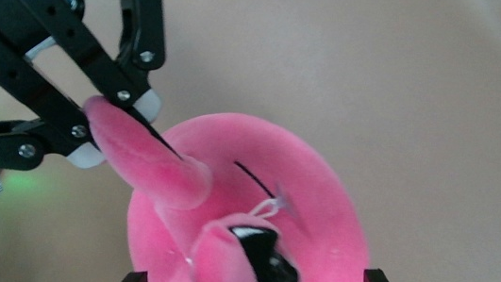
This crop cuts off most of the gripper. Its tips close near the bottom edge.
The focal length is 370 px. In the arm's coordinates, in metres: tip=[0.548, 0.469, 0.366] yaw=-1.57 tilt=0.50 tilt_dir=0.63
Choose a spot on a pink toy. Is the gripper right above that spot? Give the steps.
Pink toy: at (247, 241)
Spot straight below the gripper: (261, 275)
Gap right in the picture ≈ -0.005 m
Gap up in the picture ≈ 0.015 m
Picture right, in the arm's axes = (cos(yaw), sin(yaw)) = (cos(-1.57), sin(-1.57)) = (0.001, -1.000)
Picture up, in the arm's axes = (-sin(yaw), cos(yaw)) = (1.000, 0.001)
Move = gap right × picture right + gap up × picture up = -0.005 × (0.001, -1.000) + 0.015 × (1.000, 0.001) = (0.015, 0.005) m
Target = tip + move = (0.548, 0.469) + (0.015, 0.005) = (0.563, 0.474) m
Length of the move = √(0.015² + 0.005²) = 0.016 m
Lined up (within 0.02 m)? 0.016 < 0.02, so yes
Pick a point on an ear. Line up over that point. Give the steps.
Ear: at (178, 184)
Spot straight below the gripper: (261, 275)
Gap right in the picture ≈ -0.036 m
Gap up in the picture ≈ 0.042 m
Picture right, in the arm's axes = (cos(yaw), sin(yaw)) = (cos(-1.57), sin(-1.57)) = (0.001, -1.000)
Picture up, in the arm's axes = (-sin(yaw), cos(yaw)) = (1.000, 0.001)
Move = gap right × picture right + gap up × picture up = -0.036 × (0.001, -1.000) + 0.042 × (1.000, 0.001) = (0.042, 0.036) m
Target = tip + move = (0.548, 0.469) + (0.042, 0.036) = (0.590, 0.505) m
Length of the move = √(0.042² + 0.036²) = 0.055 m
Lined up already (within 0.02 m)? 0.055 ≥ 0.02, so no
